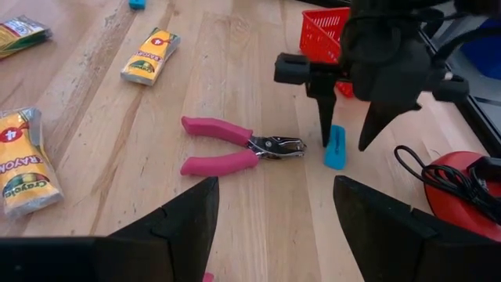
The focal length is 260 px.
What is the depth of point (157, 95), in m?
0.290
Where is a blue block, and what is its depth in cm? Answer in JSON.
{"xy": [334, 157], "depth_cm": 28.9}
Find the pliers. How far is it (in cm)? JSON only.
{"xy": [270, 148], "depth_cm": 26.5}
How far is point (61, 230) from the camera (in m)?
0.190
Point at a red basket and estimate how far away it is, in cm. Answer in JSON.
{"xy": [324, 20], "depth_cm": 41.3}
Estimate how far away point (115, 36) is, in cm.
33.4
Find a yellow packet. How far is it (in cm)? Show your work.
Position in the image: (143, 67)
Edges: (139, 49), (164, 65)
Size in the image = sqrt((164 - 139)**2 + (65 - 49)**2) = 30 px
Real size ~ 3.5 cm
Distance from the camera = focal length * real size / size in the image = 260 * 3.5 / 30 = 30.3 cm
